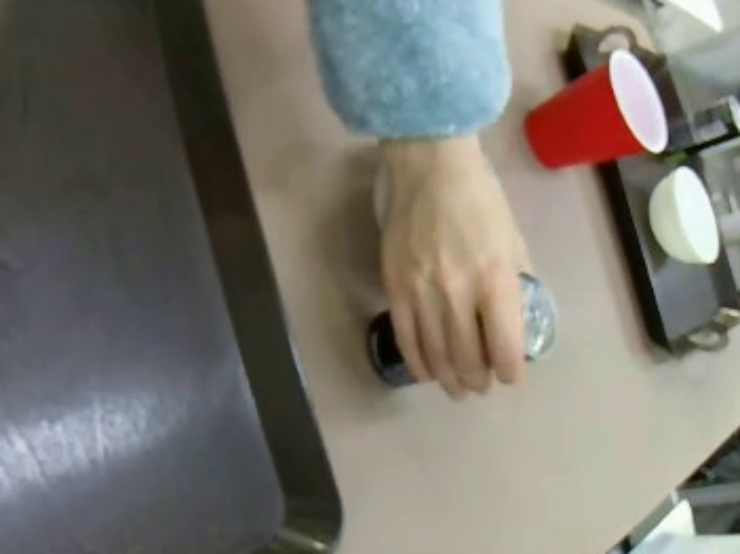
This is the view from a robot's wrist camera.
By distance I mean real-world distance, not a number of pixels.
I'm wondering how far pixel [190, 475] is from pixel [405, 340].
Best guess: 153mm.
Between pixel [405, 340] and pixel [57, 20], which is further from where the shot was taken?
Pixel [405, 340], it's more distant.
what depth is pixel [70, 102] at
Looks like 395mm.
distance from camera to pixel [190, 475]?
The depth is 396mm.
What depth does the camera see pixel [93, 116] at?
I'd say 405mm.
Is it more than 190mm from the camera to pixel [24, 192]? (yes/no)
yes
